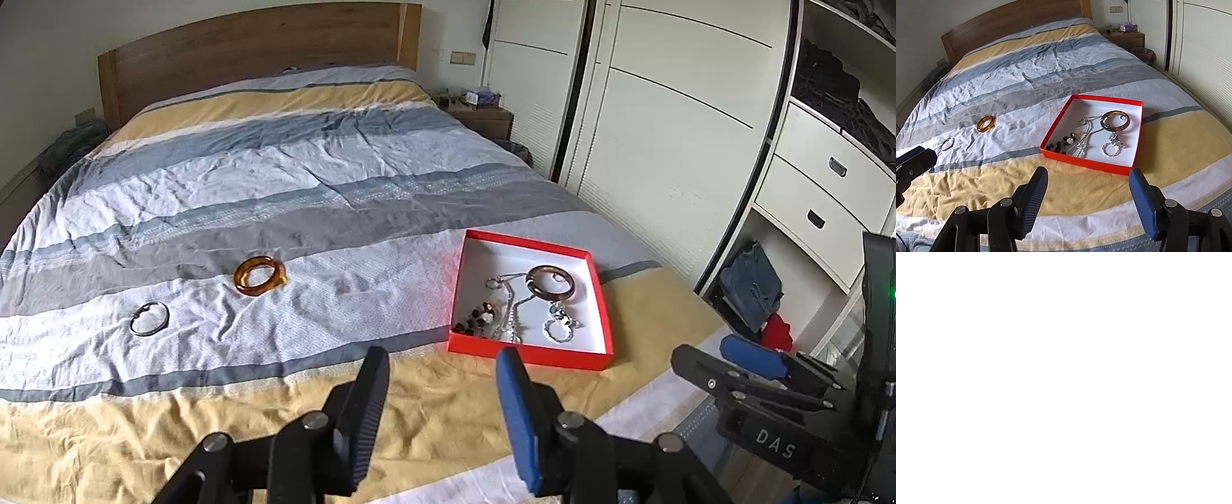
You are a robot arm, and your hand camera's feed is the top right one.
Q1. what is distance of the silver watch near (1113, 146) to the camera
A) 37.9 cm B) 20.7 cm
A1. A

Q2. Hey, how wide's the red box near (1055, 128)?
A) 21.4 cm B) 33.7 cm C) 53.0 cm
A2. A

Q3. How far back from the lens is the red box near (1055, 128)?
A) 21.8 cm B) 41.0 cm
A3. B

